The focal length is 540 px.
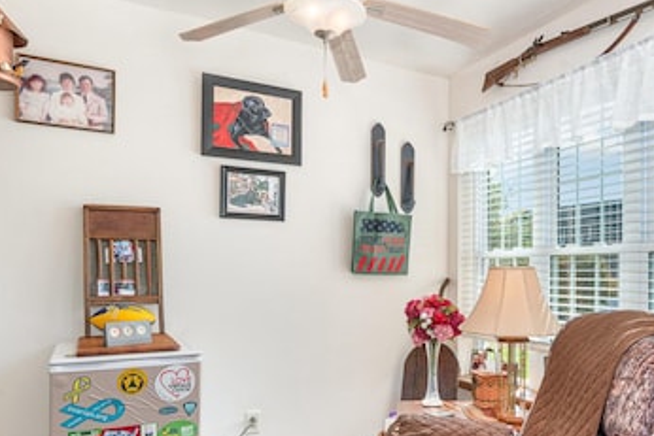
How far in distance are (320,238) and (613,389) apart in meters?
2.26

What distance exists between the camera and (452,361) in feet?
10.7

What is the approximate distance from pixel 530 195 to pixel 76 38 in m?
2.41

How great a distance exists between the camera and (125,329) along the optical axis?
2.49 metres

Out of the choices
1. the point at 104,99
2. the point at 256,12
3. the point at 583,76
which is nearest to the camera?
the point at 256,12

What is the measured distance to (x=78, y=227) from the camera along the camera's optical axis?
289cm

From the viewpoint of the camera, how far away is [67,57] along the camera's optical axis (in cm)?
295

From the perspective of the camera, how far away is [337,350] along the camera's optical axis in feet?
10.8

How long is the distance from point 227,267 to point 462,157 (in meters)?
1.59

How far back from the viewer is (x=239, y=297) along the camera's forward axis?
123 inches

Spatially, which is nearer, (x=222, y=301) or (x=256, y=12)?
(x=256, y=12)

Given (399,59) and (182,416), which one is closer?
(182,416)

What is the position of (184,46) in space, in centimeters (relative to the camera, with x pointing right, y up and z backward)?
(-70, 87, -314)

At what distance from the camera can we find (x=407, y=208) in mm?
3525

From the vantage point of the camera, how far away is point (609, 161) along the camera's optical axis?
2440mm

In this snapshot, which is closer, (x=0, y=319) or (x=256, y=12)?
(x=256, y=12)

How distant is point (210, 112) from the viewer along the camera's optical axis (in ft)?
10.2

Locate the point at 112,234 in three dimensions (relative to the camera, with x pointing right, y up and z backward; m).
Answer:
(-0.99, -0.10, -2.87)

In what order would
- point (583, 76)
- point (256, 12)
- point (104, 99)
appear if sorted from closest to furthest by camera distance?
1. point (256, 12)
2. point (583, 76)
3. point (104, 99)

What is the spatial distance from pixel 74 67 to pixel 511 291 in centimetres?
229

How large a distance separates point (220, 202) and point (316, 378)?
3.77 ft

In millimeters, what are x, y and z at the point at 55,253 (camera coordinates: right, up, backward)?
(-1240, -191, -2860)

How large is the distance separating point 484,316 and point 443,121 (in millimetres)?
1986
